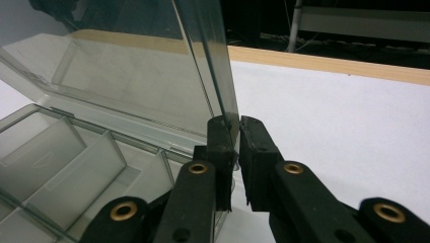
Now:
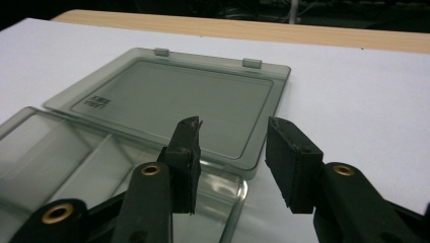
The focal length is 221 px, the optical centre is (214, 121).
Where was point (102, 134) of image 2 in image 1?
[99, 130]
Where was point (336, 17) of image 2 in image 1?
[331, 54]
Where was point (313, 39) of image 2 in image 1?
[305, 66]
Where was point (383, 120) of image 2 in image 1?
[366, 137]
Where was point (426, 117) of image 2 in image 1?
[405, 136]
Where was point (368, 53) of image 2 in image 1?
[354, 78]
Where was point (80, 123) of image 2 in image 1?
[79, 119]
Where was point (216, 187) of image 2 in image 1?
hidden
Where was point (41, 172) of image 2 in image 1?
[34, 164]
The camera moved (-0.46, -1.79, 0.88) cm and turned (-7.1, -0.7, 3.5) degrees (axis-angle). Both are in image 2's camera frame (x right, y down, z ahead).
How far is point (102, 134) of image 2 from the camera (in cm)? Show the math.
Match in image 1: (99, 130)
Lens distortion: small
Without the rotation = (99, 130) rotated by (7.1, 0.7, -3.5) degrees = (102, 110)
Parallax in y = 110 - 134 = -24 px
Pixels from centre = 110 - 121 = -11 px
Depth = (focal length * move down - pixels from centre * move ahead) / parallax = (221 * (-1.79) - (-11) * 0.88) / (-24) = (-395.59 - (-9.68)) / (-24) = -385.91 / (-24) = 16.1 cm
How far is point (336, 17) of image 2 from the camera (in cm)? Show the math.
Match in image 1: (331, 54)
Lens distortion: small
Without the rotation = (331, 54) rotated by (7.1, 0.7, -3.5) degrees = (335, 15)
Parallax in y = 15 - 17 = -2 px, too small to triangulate
Depth by eye: about 156.1 cm
